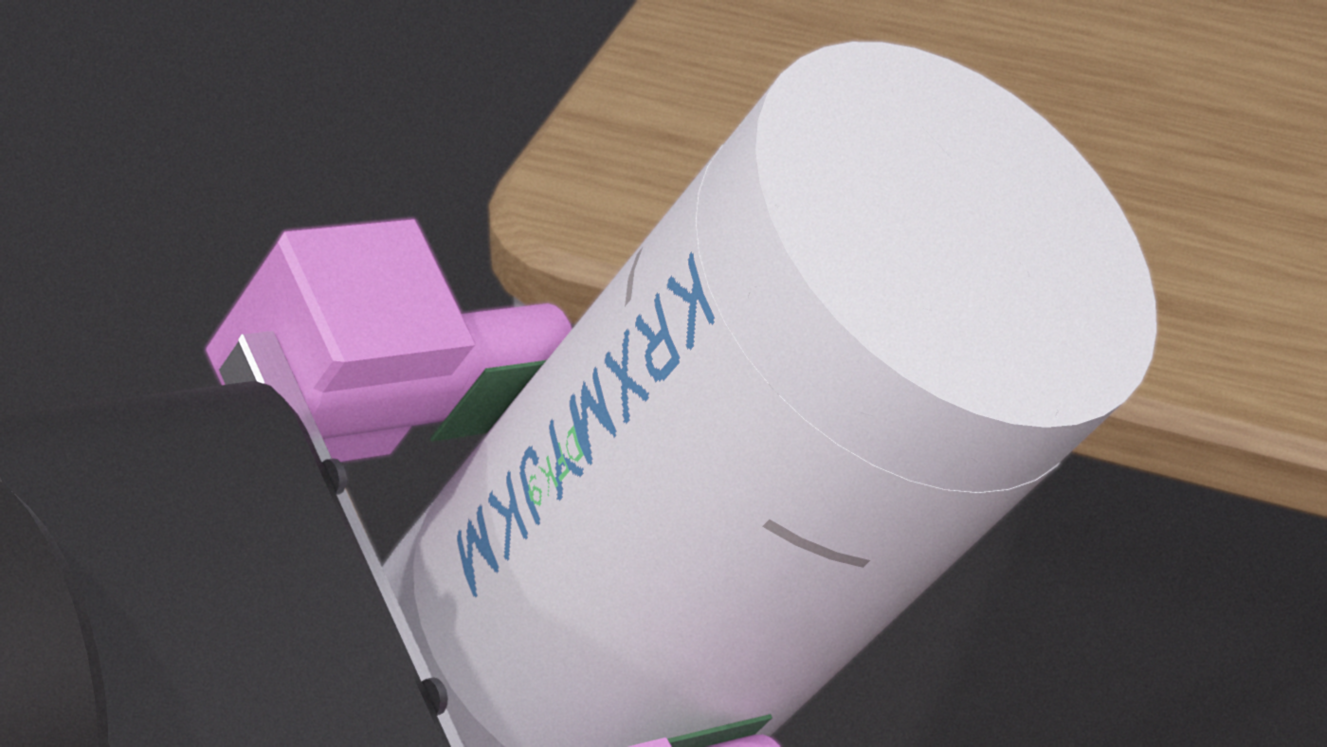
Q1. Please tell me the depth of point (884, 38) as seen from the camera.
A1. The camera is separated from point (884, 38) by 3.7 feet.

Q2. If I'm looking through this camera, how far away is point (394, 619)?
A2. Point (394, 619) is at a depth of 1.3 feet.

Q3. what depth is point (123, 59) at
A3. Seen from the camera, point (123, 59) lies at a depth of 6.4 feet.

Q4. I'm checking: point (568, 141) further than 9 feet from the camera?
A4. Nope

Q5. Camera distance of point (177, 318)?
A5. The picture puts point (177, 318) at a depth of 5.7 feet.

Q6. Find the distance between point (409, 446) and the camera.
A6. Point (409, 446) is at a depth of 5.4 feet.

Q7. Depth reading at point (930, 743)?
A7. Point (930, 743) appears at a camera distance of 4.9 feet.

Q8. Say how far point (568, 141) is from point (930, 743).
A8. In the real scene, point (568, 141) and point (930, 743) are separated by 1.7 feet, point to point.

